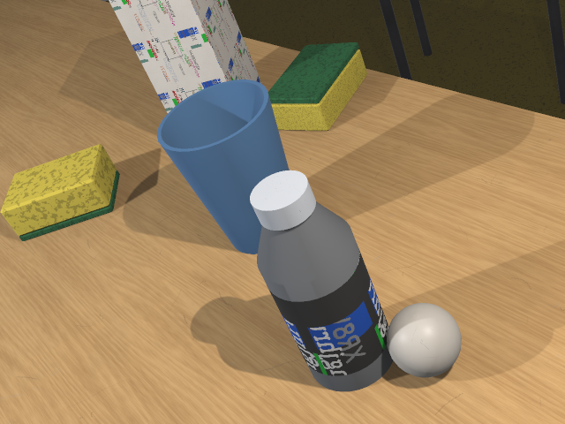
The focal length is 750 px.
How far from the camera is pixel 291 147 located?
0.630m

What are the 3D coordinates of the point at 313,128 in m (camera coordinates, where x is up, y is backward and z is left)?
(0.071, -0.634, -0.027)

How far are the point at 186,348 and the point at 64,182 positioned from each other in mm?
227

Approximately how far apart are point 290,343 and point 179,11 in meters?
0.292

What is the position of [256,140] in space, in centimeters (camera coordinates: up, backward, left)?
(4.6, -47.9, 1.7)

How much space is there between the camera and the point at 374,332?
40.5cm

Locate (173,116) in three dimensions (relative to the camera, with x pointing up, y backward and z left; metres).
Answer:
(0.067, -0.520, 0.076)

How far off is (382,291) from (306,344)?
86mm

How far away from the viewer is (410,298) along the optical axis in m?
0.458

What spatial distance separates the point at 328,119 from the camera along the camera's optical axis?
626 millimetres

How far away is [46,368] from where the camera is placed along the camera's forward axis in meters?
0.524

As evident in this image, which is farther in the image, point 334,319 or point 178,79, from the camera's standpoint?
point 178,79

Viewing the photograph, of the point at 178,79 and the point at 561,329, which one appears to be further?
the point at 178,79

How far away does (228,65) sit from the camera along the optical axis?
64.9 centimetres

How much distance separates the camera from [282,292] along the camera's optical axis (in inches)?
14.85

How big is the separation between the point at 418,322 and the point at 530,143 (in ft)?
0.669

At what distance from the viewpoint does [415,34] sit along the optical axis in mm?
2455

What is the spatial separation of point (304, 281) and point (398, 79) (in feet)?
1.102

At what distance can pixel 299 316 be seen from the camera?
1.265 feet

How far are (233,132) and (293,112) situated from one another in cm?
10.1
